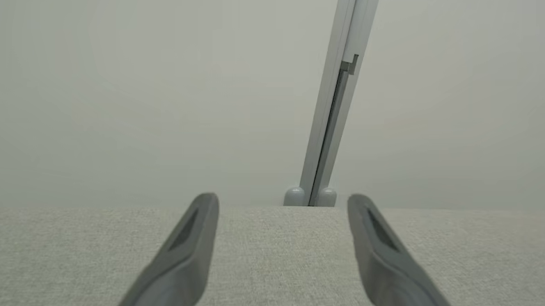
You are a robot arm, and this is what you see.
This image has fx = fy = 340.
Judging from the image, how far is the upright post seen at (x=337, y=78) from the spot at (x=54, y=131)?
47.4 cm
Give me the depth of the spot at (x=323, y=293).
23.6 cm
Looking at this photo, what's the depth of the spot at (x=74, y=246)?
26.3 cm
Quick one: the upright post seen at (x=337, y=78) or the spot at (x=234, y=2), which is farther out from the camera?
The upright post seen at (x=337, y=78)
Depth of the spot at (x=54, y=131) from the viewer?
55.9 cm
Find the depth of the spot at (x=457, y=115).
68.0 cm
